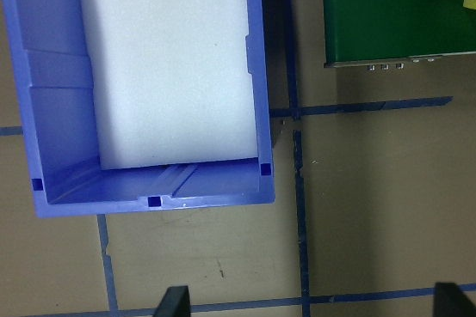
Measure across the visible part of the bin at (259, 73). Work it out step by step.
Actual size ≈ 20.0 cm
Edge pixels: (16, 81), (265, 65)
Apparent size = sqrt((265 - 16)^2 + (81 - 65)^2) = 250 px
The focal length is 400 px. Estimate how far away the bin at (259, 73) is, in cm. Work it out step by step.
Depth = focal length * actual size / apparent size = 400 * 20.0 / 250 = 32.0 cm
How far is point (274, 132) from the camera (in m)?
0.46
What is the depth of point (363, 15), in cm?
37.9
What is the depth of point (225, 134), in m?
0.43
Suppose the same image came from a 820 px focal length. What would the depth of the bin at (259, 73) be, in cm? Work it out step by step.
Depth = focal length * actual size / apparent size = 820 * 20.0 / 250 = 65.6 cm
